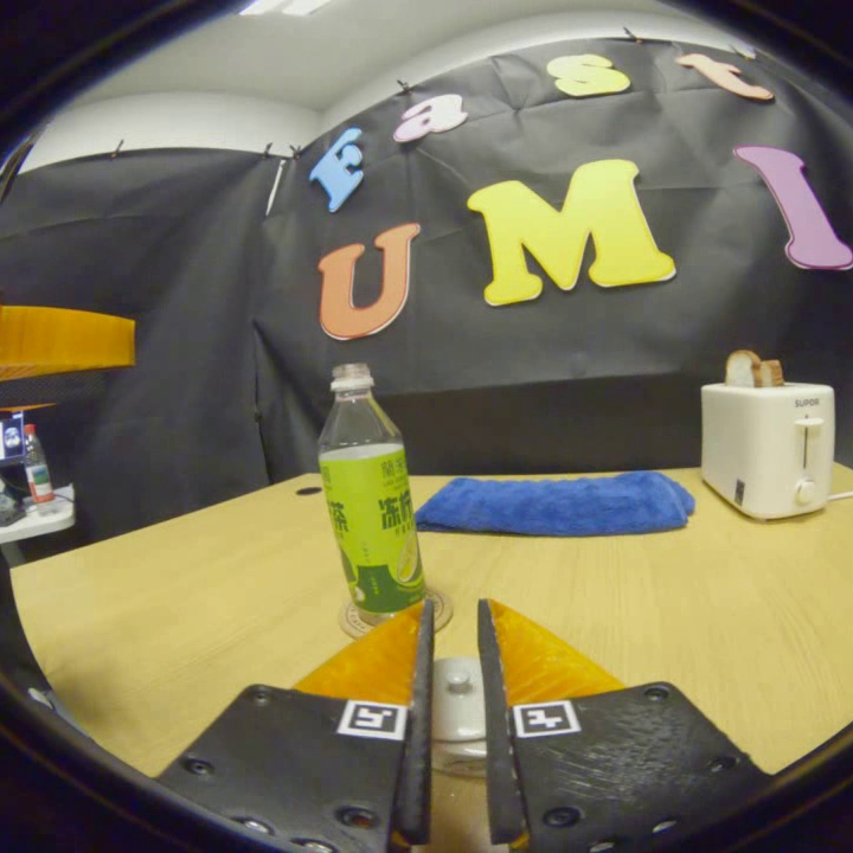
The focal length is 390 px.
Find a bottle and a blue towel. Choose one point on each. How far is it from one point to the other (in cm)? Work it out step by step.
Bottle: pixel (361, 448), depth ≈ 24.6 cm
Blue towel: pixel (635, 501), depth ≈ 41.3 cm
Difference across the image ≈ 28.0 cm
Depth difference = 41.3 - 24.6 = 16.7 cm
Total distance = sqrt(difference across the image^2 + depth difference^2) = sqrt(28.0^2 + 16.7^2) = 32.6 cm
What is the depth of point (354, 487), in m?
0.248
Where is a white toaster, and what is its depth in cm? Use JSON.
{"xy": [767, 424], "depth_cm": 28.5}
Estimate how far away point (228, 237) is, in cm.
87.4
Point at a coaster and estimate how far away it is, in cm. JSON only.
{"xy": [351, 620], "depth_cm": 27.0}
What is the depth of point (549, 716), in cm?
6.4
